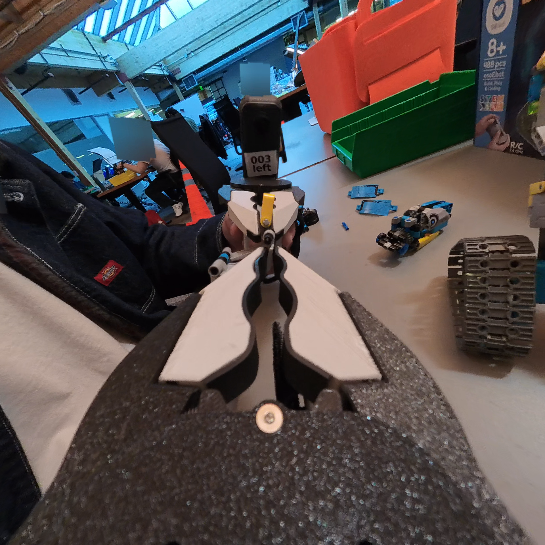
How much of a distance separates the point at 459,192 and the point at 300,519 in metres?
0.471

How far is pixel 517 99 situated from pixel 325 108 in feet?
1.881

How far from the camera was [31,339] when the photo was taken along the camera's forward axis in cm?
25.7

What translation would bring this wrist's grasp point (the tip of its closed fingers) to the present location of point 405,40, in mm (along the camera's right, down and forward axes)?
(314, -531, 387)

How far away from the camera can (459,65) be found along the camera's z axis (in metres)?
0.774

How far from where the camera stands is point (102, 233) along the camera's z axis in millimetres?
346

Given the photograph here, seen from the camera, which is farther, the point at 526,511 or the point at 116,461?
the point at 526,511

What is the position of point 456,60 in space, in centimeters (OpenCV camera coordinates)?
(60.9, -70.1, 75.7)

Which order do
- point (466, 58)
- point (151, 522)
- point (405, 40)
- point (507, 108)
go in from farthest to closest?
1. point (466, 58)
2. point (405, 40)
3. point (507, 108)
4. point (151, 522)

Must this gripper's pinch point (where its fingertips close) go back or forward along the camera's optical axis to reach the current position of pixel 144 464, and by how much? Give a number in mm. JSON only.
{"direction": "back", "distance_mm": 108}

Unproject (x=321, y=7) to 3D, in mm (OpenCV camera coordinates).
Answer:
(1065, -5768, 4972)

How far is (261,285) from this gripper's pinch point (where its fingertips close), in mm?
227

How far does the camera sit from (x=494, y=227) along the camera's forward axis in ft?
0.954

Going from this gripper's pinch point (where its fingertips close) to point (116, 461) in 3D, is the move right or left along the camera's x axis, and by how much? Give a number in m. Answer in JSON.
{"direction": "left", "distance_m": 0.030}

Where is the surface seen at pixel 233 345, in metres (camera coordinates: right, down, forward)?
(-0.013, 0.023, 0.073)

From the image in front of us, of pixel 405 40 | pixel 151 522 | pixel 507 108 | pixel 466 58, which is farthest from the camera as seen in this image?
pixel 466 58

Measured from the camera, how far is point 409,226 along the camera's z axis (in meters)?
0.290

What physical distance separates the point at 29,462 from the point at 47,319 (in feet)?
0.481

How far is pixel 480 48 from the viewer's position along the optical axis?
0.363 metres

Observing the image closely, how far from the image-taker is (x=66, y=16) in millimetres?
3496

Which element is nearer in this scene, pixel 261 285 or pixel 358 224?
pixel 261 285

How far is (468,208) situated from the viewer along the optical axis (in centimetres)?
33.2

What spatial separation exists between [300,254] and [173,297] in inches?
10.47

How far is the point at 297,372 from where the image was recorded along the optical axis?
0.071 m

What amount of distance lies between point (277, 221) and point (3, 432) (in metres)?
0.324

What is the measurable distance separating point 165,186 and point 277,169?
350.2 cm

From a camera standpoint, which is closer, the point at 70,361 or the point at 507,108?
the point at 70,361
